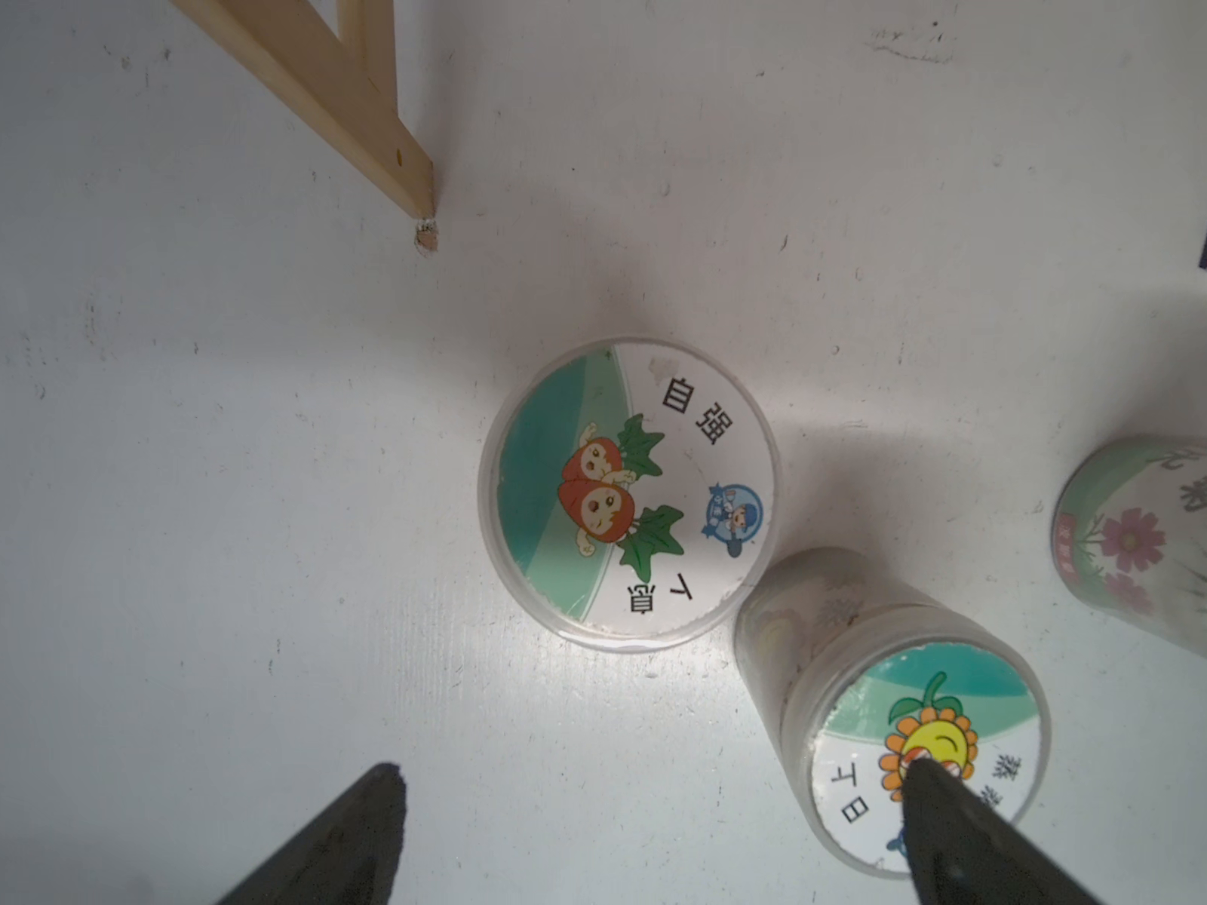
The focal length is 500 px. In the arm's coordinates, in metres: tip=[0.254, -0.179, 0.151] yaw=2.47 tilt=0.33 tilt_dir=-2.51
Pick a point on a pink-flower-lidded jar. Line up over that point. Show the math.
Pink-flower-lidded jar: pixel (1180, 523)
Where the gripper would land: (615, 651)
Gap right in the picture ≈ 0.215 m
Gap up in the picture ≈ 0.022 m
Picture right, in the arm's axes = (cos(yaw), sin(yaw)) = (cos(2.47), sin(2.47)) = (-0.783, 0.622)
Picture up, in the arm's axes = (-sin(yaw), cos(yaw)) = (-0.622, -0.783)
Move = gap right × picture right + gap up × picture up = 0.215 × (-0.783, 0.622) + 0.022 × (-0.622, -0.783) = (-0.182, 0.117) m
Goal = tip + move = (0.254, -0.179) + (-0.182, 0.117) = (0.072, -0.062) m
Distance to move = √((-0.182)² + 0.117²) = 0.216 m
Already lined up (within 0.02 m)? 0.216 ≥ 0.02, so no
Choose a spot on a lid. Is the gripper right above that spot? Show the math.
Lid: pixel (627, 476)
Where the gripper would land: (615, 651)
Gap right in the picture ≈ 0.004 m
Gap up in the picture ≈ 0.047 m
Picture right, in the arm's axes = (cos(yaw), sin(yaw)) = (cos(2.47), sin(2.47)) = (-0.783, 0.622)
Picture up, in the arm's axes = (-sin(yaw), cos(yaw)) = (-0.622, -0.783)
Move = gap right × picture right + gap up × picture up = 0.004 × (-0.783, 0.622) + 0.047 × (-0.622, -0.783) = (-0.032, -0.034) m
Goal = tip + move = (0.254, -0.179) + (-0.032, -0.034) = (0.222, -0.213) m
Distance to move = √((-0.032)² + (-0.034)²) = 0.047 m
Lined up (within 0.02 m)? 0.047 ≥ 0.02, so no
